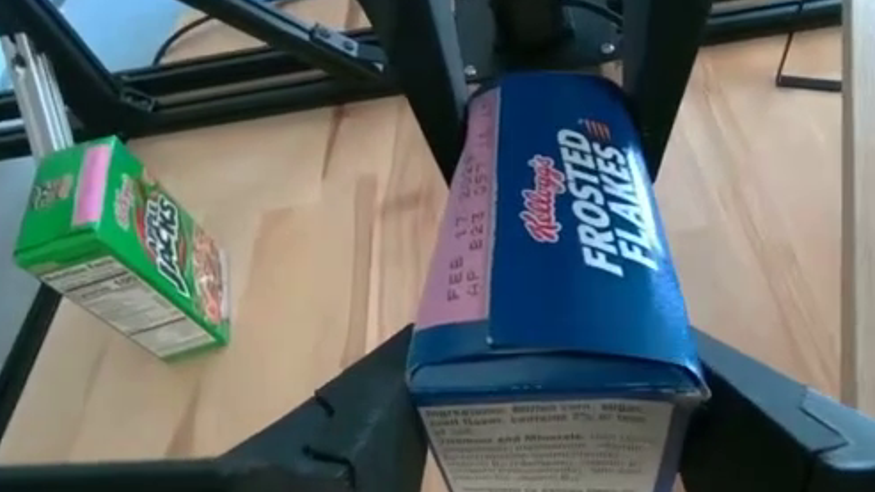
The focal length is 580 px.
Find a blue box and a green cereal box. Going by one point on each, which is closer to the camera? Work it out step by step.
Blue box: pixel (558, 388), depth: about 7.6 cm
Green cereal box: pixel (116, 246), depth: about 27.5 cm
Compare the depths: 7.6 < 27.5
Closer: blue box
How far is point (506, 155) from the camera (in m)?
0.103
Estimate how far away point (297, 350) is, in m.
0.353
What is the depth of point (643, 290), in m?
0.084
